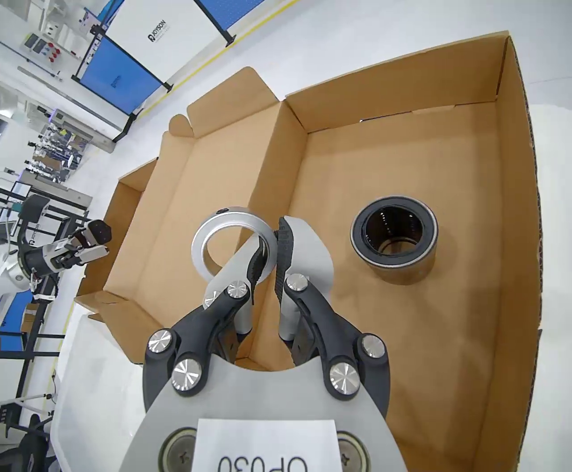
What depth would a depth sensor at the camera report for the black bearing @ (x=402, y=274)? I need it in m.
0.14

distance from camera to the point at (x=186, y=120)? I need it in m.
0.37

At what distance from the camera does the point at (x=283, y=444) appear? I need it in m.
0.05

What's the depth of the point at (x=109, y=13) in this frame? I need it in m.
2.27

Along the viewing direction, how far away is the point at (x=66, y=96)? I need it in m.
3.17

